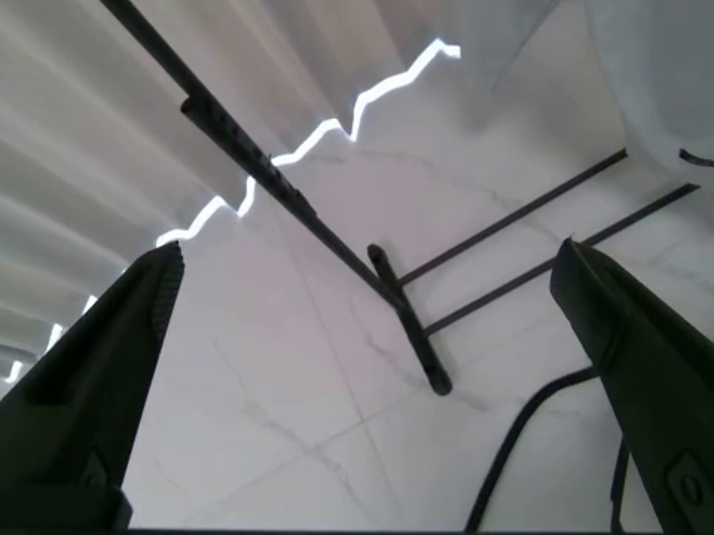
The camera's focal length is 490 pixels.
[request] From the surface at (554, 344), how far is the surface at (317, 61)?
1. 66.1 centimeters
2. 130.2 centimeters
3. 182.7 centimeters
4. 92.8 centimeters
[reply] 4
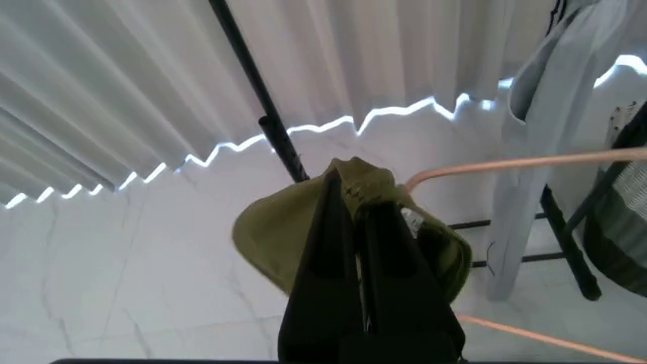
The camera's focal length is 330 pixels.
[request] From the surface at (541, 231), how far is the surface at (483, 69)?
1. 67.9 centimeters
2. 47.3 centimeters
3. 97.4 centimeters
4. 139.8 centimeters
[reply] 1
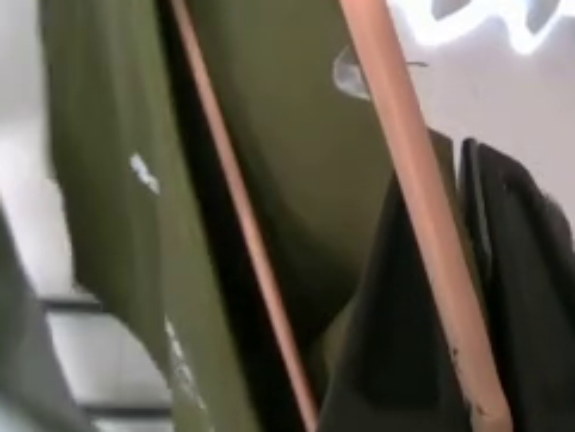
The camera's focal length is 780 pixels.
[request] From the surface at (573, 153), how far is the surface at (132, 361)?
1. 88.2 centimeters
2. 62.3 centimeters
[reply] 1
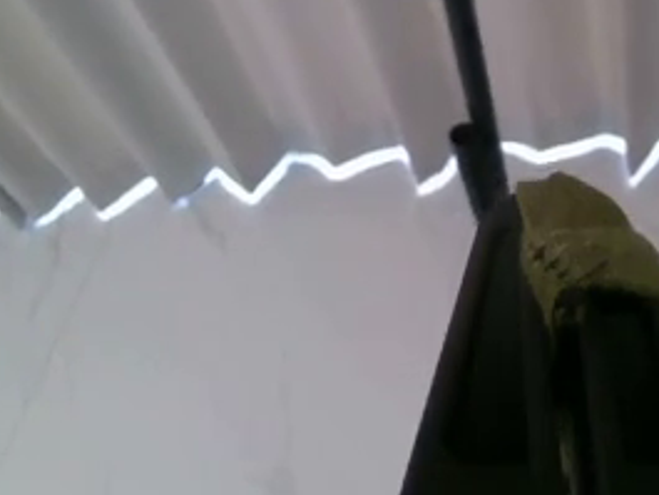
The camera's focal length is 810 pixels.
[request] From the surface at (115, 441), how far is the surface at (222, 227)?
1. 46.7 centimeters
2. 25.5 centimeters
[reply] 1
